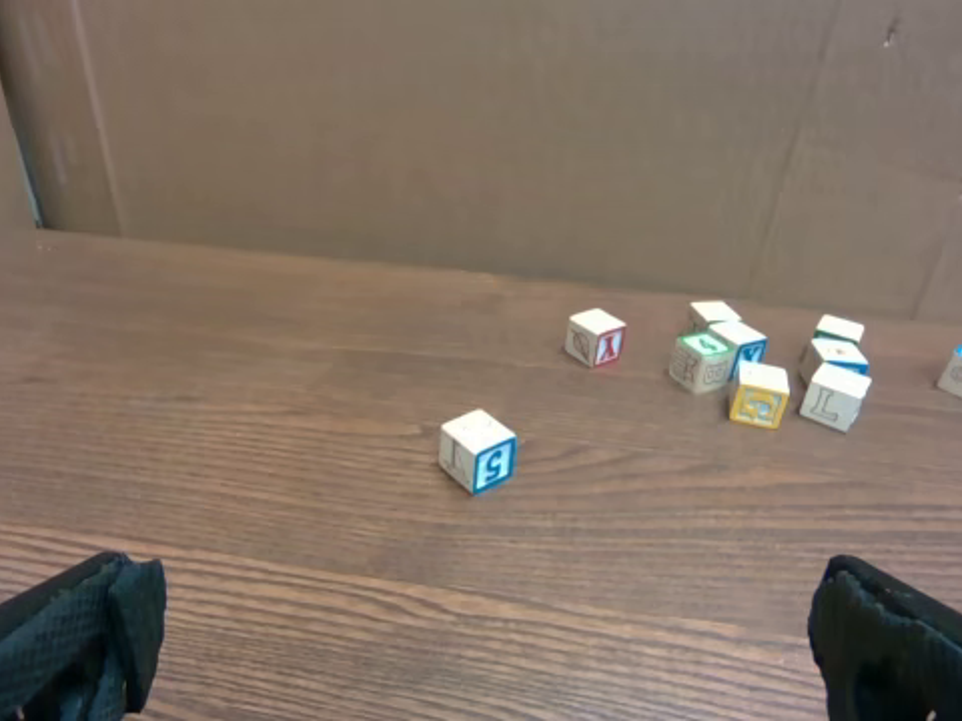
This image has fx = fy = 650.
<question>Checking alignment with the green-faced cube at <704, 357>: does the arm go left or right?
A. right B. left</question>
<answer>A.</answer>
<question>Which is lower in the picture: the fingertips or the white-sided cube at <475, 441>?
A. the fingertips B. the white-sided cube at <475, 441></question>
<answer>A.</answer>
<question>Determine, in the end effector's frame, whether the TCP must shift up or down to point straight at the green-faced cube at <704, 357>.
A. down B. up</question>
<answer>A.</answer>
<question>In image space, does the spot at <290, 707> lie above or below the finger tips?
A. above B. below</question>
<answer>B.</answer>
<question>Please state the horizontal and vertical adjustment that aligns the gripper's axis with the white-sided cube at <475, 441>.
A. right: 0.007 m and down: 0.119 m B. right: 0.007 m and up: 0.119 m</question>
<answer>A.</answer>
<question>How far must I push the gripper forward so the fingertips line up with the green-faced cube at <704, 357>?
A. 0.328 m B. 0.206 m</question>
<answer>A.</answer>
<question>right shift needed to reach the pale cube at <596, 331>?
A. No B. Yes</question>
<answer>B.</answer>
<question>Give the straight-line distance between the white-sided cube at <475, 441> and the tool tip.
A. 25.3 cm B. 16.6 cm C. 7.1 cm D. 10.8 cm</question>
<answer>A.</answer>
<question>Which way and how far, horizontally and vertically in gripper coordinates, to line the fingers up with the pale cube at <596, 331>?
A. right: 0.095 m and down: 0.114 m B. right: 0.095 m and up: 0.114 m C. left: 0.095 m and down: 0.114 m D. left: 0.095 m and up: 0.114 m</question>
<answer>A.</answer>
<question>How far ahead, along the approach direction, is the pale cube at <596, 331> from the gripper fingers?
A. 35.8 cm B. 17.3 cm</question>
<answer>A.</answer>
